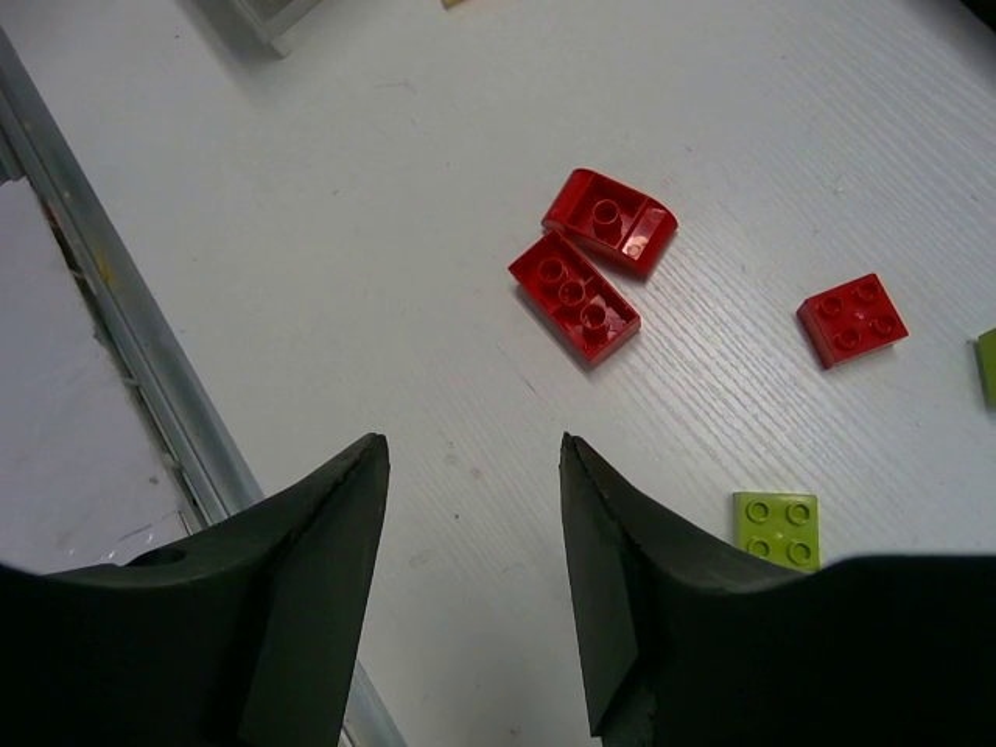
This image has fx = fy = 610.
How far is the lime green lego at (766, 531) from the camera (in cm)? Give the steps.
Actual size ~ 3.2 cm
Edges: (736, 531), (817, 531)
Size in pixels = 817 - 736 = 81 px
Distance from the camera = focal length * actual size / size in pixels = 610 * 3.2 / 81 = 24.1 cm
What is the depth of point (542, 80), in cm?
34.7
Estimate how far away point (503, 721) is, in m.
0.29
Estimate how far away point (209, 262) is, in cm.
38.3
